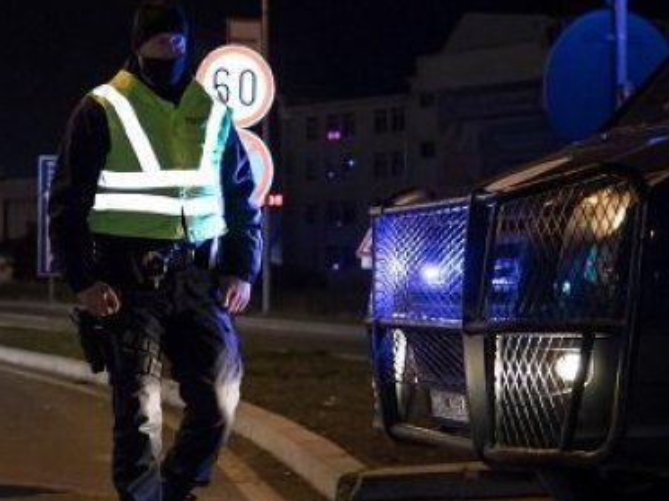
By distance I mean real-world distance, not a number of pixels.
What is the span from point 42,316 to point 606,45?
30.7 m

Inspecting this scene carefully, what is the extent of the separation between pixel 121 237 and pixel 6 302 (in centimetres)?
4770

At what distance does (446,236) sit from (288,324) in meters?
28.8

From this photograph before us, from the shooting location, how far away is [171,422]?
12.8m

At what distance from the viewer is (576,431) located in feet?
19.0

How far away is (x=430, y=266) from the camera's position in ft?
22.1

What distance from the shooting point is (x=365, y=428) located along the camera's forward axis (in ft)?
34.0

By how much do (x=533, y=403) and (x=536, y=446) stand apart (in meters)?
0.16

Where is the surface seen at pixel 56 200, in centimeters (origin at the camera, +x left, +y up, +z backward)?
(100, 18, -573)

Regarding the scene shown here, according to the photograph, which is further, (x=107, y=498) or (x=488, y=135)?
(x=488, y=135)

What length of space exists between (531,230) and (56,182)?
5.74 ft

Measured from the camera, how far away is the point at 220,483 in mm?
9090

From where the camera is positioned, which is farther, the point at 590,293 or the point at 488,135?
the point at 488,135

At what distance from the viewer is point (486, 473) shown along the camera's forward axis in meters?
8.25

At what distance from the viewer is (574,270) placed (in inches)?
229

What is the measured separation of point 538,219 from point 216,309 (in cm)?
123

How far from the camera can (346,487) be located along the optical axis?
8219 millimetres

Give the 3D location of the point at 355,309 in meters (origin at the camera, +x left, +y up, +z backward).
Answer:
(-0.54, -1.57, -43.12)

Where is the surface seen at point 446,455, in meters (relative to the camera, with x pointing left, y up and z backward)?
(-0.60, -1.11, -8.83)

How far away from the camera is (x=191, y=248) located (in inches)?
231

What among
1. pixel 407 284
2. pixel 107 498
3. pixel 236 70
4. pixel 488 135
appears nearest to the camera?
pixel 407 284

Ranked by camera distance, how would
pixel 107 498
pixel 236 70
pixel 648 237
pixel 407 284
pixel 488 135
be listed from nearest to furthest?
pixel 648 237 < pixel 407 284 < pixel 107 498 < pixel 236 70 < pixel 488 135

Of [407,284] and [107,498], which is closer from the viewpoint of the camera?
[407,284]
